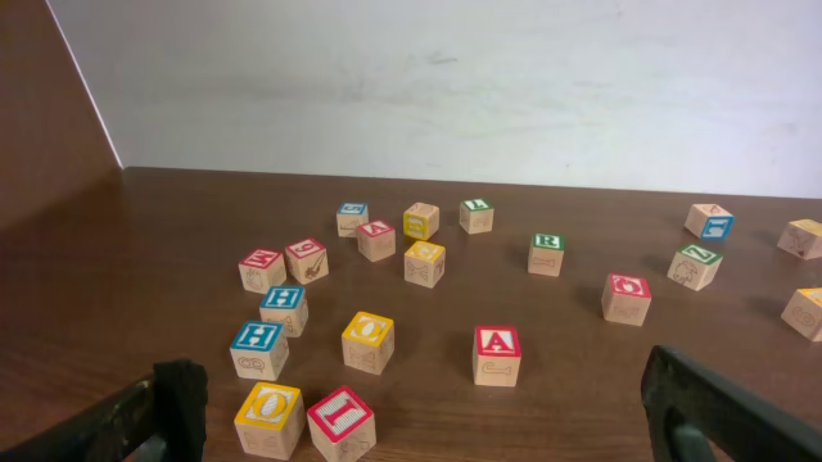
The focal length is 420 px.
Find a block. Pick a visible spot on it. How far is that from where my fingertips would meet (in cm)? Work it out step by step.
Where the fingertips would meet: pixel (408, 379), depth ≈ 9.5 cm
Block: pixel (270, 421), depth ≈ 24.1 cm
Forward = object depth − fingertip depth = 24.1 − 9.5 = 14.6 cm
Right of the fingertips ≈ -8.2 cm
Down from the fingertips ≈ 7.6 cm
Total distance = √(forward² + right² + down²) = √(14.6² + (-8.2)² + 7.6²) = 18.4 cm
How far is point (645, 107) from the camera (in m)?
0.538
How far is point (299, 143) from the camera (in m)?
0.620
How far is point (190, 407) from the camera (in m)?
0.086
